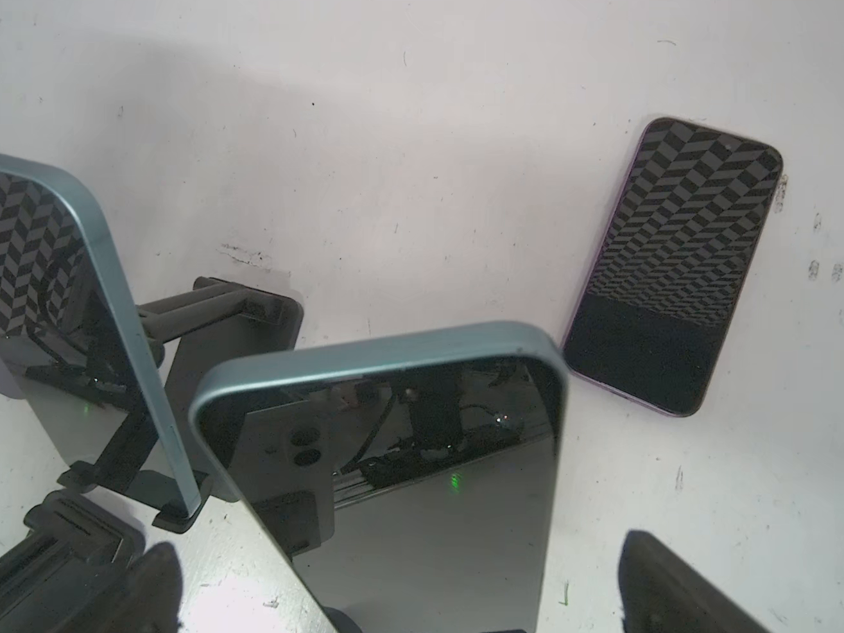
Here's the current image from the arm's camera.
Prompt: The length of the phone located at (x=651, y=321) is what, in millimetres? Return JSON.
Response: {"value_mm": 150}

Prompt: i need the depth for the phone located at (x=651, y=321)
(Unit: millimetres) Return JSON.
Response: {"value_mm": 225}

